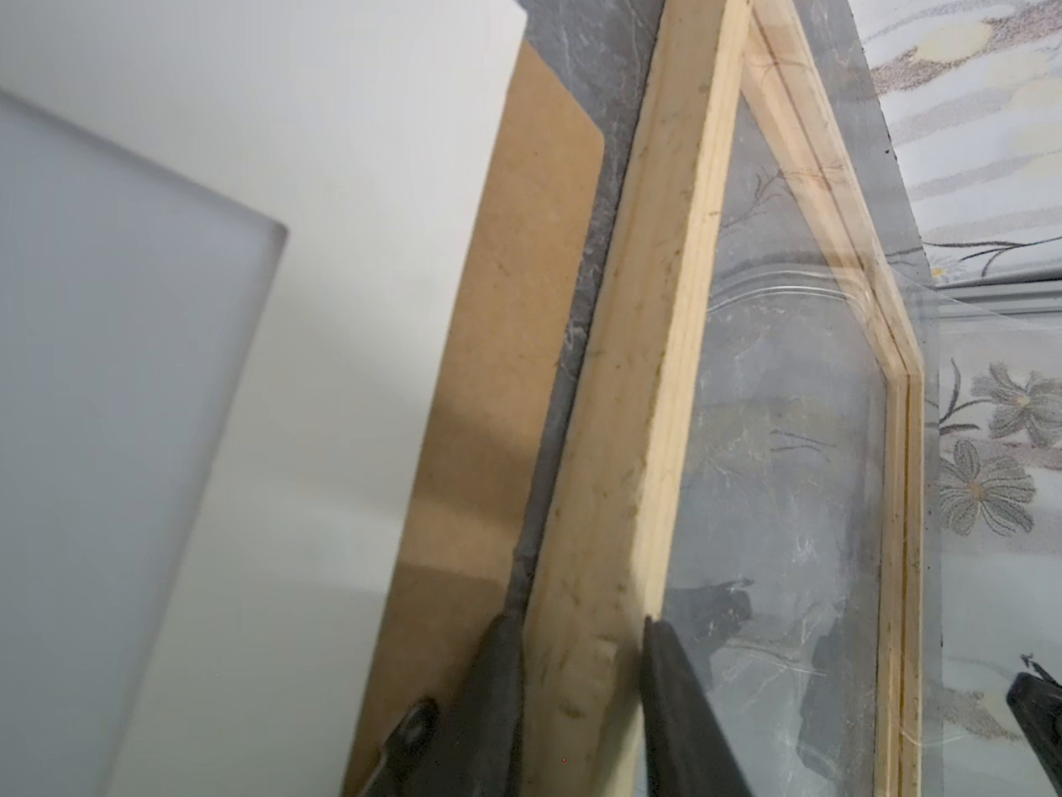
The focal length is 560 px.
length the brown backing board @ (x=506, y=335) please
105 millimeters
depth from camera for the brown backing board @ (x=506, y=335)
102 millimeters
